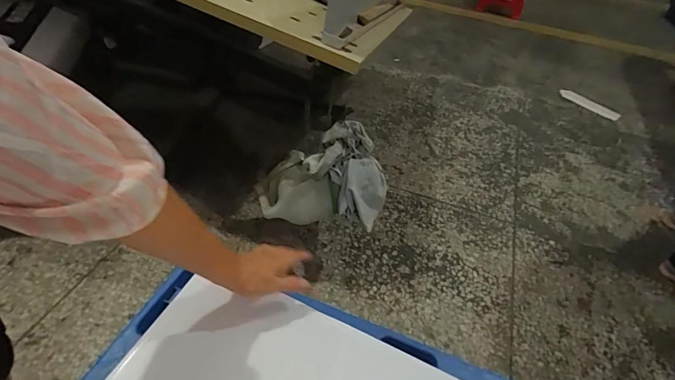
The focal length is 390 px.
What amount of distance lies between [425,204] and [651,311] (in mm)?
625

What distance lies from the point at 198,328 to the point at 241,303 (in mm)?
68

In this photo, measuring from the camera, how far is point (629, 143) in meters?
1.546

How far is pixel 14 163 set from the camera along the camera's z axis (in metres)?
0.253

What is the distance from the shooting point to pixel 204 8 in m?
0.717

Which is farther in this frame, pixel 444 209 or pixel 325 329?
pixel 444 209

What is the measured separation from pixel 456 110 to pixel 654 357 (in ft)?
3.386

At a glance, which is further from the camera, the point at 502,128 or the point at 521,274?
the point at 502,128

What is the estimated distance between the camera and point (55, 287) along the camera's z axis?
2.933 feet

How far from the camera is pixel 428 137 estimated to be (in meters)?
1.521

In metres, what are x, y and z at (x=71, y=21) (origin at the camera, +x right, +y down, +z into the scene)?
(-0.787, -0.499, 1.128)

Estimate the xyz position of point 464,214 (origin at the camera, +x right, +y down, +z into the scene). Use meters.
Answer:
(0.392, 0.077, 1.218)

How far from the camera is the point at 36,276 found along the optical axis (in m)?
0.903

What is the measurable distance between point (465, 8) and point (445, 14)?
0.436 ft

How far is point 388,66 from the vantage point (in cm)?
193.3

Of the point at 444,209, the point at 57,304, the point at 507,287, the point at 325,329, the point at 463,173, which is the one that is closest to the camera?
the point at 325,329

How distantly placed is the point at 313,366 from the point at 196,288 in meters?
0.205

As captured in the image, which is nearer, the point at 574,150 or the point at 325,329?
the point at 325,329

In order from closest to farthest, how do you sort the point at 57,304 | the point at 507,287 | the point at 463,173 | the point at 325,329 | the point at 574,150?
the point at 325,329
the point at 57,304
the point at 507,287
the point at 463,173
the point at 574,150

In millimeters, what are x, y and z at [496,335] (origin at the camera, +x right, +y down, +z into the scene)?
(376, 344, 940)

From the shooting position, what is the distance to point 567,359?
0.911 meters

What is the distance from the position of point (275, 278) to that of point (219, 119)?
1.040 metres

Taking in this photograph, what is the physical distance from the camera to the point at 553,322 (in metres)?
0.976
